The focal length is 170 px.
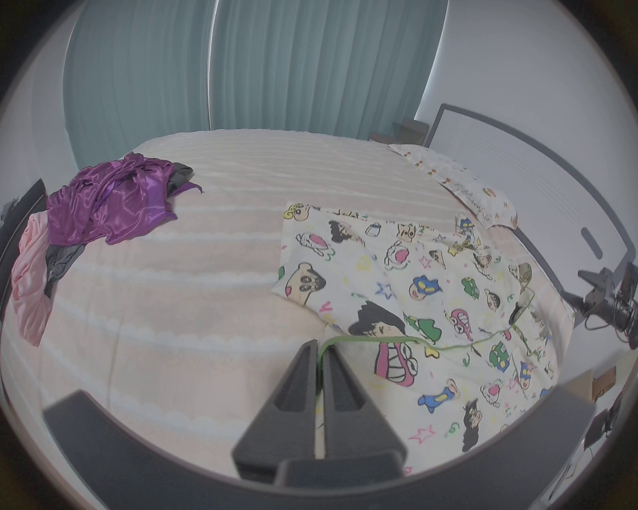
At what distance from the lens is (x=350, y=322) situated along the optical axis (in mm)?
146

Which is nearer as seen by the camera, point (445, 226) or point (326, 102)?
point (445, 226)

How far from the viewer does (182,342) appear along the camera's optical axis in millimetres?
134

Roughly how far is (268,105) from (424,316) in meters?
1.455

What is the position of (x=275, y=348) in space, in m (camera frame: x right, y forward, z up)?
(-0.040, 0.150, -0.090)

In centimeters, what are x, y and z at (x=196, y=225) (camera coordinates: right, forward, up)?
(-19.8, 24.5, 4.8)

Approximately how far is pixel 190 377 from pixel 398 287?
0.259 m

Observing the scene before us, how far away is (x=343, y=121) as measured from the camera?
1.138 m

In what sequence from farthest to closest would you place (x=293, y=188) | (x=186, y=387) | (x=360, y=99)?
(x=360, y=99) → (x=293, y=188) → (x=186, y=387)

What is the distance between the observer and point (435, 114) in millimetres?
904

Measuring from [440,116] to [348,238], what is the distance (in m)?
1.428

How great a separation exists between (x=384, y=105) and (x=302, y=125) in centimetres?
73.2

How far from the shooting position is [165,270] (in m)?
0.181

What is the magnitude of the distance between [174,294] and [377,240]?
30.0 centimetres

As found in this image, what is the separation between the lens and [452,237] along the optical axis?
292 millimetres

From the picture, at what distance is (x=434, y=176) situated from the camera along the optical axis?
2.135 ft

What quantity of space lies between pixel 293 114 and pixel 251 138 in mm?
630

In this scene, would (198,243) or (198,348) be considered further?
(198,243)

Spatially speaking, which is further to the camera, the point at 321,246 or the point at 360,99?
the point at 360,99

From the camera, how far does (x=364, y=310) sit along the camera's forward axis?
15.7cm

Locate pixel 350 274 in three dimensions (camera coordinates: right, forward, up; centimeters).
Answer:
(3.9, 20.3, -2.3)

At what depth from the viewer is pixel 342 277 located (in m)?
0.198

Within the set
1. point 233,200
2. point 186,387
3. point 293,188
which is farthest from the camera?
point 293,188
